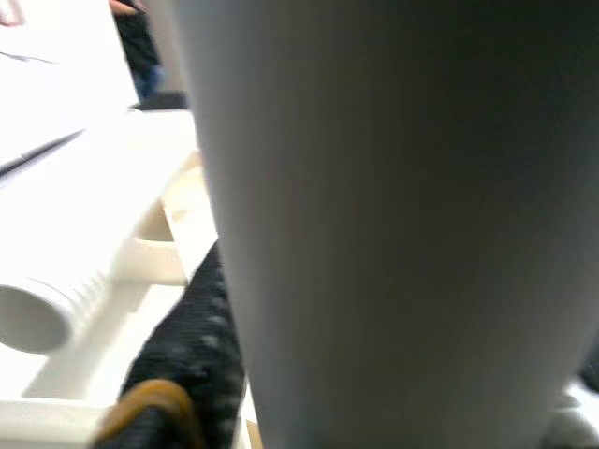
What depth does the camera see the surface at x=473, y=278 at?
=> The surface at x=473, y=278 is at a depth of 1.9 inches.
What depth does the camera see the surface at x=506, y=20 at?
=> The surface at x=506, y=20 is at a depth of 1.4 inches.
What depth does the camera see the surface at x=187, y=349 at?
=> The surface at x=187, y=349 is at a depth of 2.5 inches.
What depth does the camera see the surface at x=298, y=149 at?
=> The surface at x=298, y=149 is at a depth of 1.8 inches.
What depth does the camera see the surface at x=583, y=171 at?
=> The surface at x=583, y=171 is at a depth of 1.7 inches.
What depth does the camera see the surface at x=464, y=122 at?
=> The surface at x=464, y=122 is at a depth of 1.6 inches.
